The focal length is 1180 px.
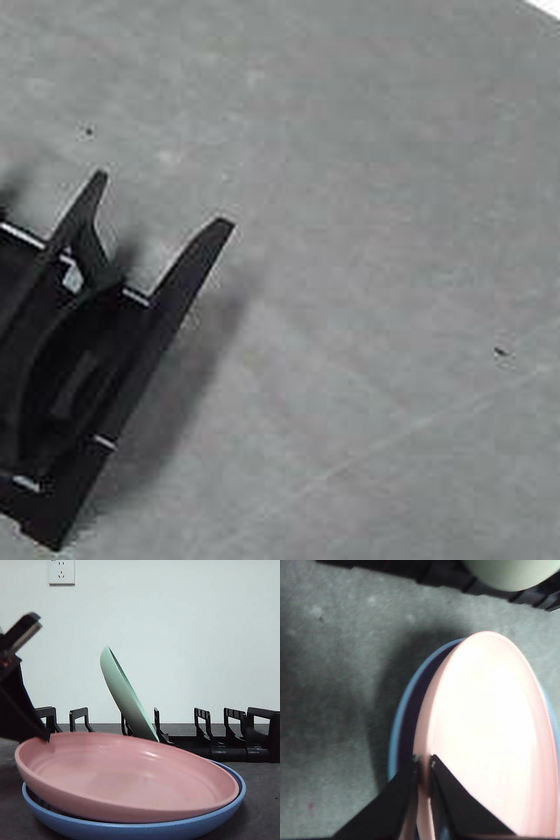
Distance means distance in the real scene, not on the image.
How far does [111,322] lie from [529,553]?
20.7cm

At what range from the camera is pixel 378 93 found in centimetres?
66.4

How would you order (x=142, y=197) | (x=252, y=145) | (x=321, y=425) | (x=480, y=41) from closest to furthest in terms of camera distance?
(x=321, y=425), (x=142, y=197), (x=252, y=145), (x=480, y=41)

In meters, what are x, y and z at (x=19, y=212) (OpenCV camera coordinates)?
(-0.115, -0.029, 0.517)

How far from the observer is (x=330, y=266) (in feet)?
1.87

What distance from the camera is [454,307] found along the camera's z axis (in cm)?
58.4

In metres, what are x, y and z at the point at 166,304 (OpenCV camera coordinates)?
(-0.041, 0.009, 0.425)

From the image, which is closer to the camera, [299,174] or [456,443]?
[456,443]

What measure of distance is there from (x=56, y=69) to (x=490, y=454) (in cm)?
27.7

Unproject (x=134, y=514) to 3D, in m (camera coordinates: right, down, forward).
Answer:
(-0.056, 0.091, 0.450)

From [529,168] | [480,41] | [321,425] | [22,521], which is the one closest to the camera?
[22,521]

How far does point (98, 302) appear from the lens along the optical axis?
1.548 feet

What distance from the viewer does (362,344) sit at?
547 mm

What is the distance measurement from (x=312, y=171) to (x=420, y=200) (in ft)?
0.20

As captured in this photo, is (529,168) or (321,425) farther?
(529,168)

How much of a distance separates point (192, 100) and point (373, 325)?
5.91 inches

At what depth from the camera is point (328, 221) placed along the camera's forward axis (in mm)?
588

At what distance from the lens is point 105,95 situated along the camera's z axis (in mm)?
581

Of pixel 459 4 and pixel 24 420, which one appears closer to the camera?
pixel 24 420

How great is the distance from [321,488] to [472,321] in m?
0.14

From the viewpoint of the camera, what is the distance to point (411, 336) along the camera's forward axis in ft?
1.85

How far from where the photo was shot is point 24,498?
41.8 centimetres

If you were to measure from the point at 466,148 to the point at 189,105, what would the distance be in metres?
0.16
